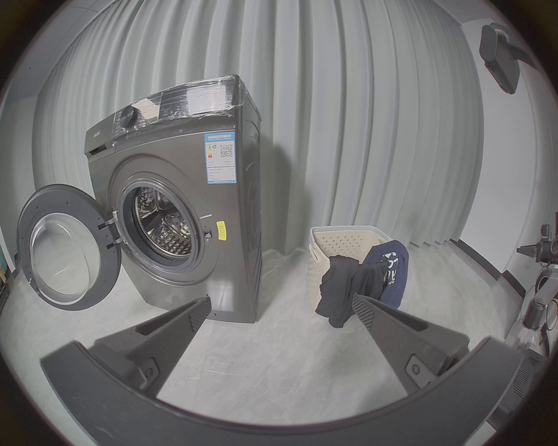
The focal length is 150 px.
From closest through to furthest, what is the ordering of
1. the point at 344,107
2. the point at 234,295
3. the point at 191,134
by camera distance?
the point at 191,134
the point at 234,295
the point at 344,107

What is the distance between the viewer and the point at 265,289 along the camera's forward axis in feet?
2.569

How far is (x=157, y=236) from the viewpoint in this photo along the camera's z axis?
599mm

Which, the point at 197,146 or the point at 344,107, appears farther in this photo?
the point at 344,107

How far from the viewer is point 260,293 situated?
2.465 ft

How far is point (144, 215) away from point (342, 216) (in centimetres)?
114.4

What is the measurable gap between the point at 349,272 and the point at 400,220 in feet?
3.305

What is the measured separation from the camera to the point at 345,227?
0.712 metres

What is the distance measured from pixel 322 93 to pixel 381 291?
103.0 centimetres

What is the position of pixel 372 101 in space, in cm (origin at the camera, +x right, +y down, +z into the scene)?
(54.8, -71.1, 64.0)

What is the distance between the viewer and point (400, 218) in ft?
3.419

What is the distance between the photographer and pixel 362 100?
634 millimetres

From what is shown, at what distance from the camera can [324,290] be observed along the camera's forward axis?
1.616 feet

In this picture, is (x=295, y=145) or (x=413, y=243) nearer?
(x=295, y=145)

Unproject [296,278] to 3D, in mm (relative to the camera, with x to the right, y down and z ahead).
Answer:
(109, 330, 862)

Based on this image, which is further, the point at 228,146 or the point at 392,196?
the point at 392,196

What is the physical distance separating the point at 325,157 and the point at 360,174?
9.24 inches

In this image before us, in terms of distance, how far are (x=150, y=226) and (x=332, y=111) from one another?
1.088 metres

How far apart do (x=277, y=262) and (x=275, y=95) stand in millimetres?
1022

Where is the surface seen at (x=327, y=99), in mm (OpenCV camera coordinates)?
(270, -674, 657)

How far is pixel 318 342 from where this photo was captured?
51.1cm

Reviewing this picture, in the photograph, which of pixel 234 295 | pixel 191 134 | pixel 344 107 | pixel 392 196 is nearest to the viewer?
pixel 191 134

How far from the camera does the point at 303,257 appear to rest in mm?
1041
